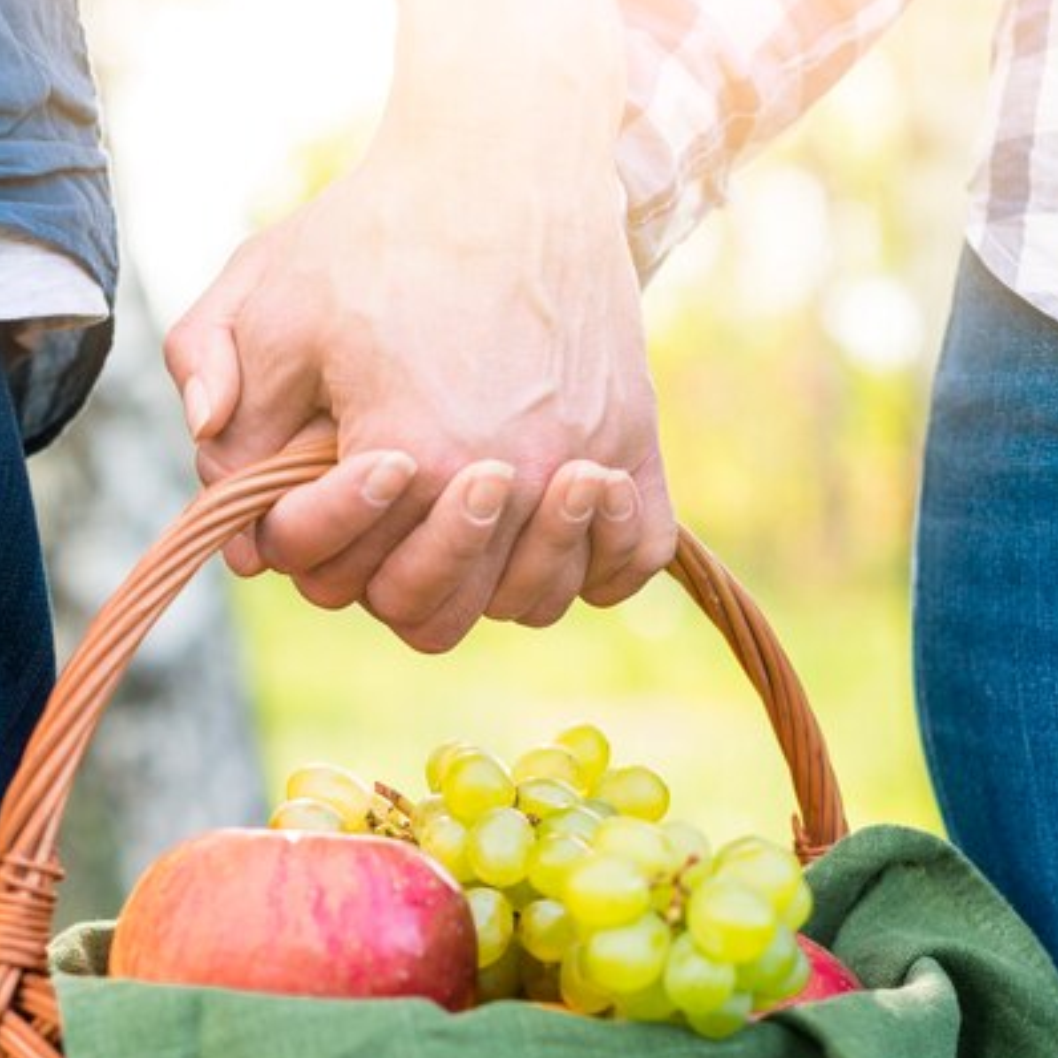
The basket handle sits 76.4 centimetres from the camera.
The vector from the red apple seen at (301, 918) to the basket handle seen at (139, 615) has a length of 8.3 centimetres.
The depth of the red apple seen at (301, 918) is 75.3 centimetres.
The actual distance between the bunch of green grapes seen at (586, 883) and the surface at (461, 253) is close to 16.1 centimetres.
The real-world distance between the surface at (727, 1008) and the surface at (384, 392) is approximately 17.8 centimetres.
